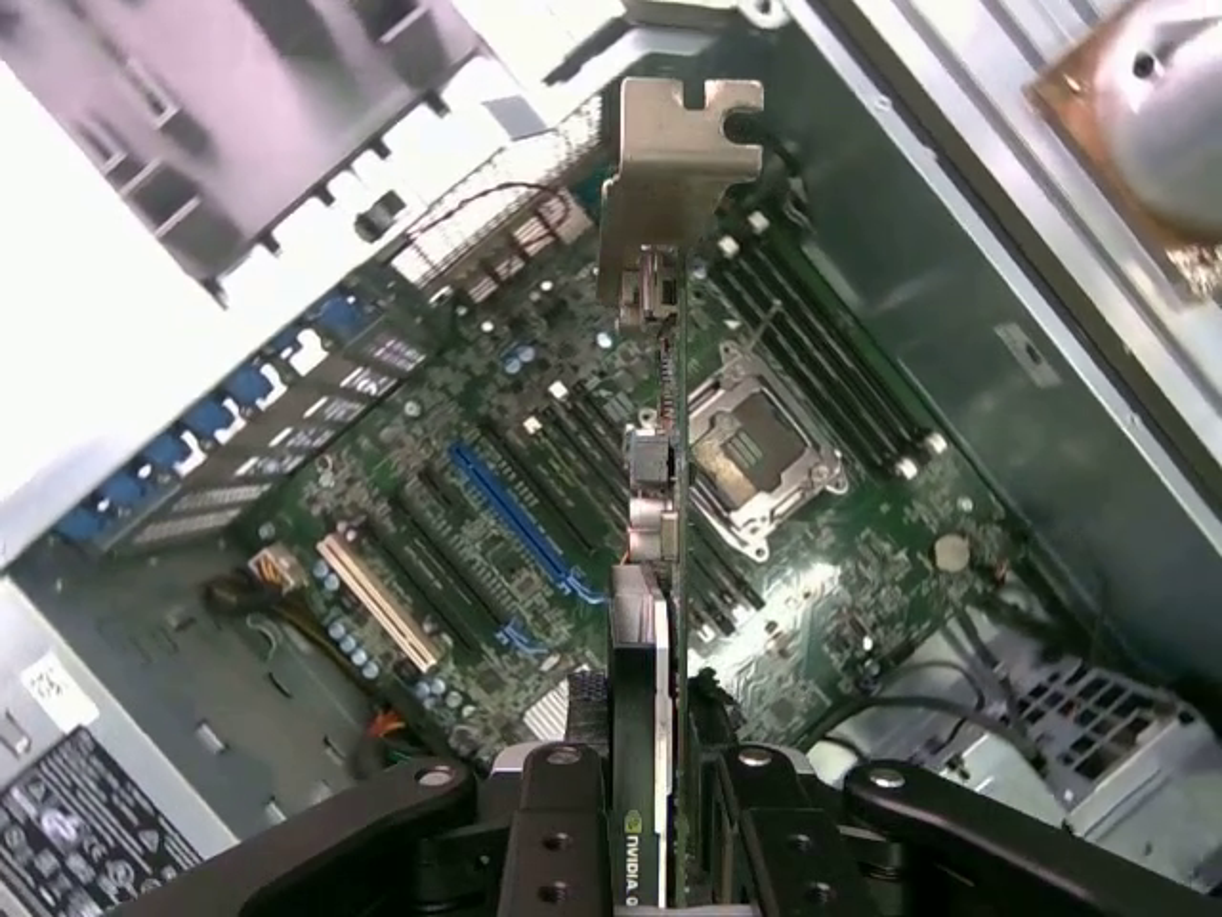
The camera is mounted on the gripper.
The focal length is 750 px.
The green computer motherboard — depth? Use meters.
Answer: About 0.39 m
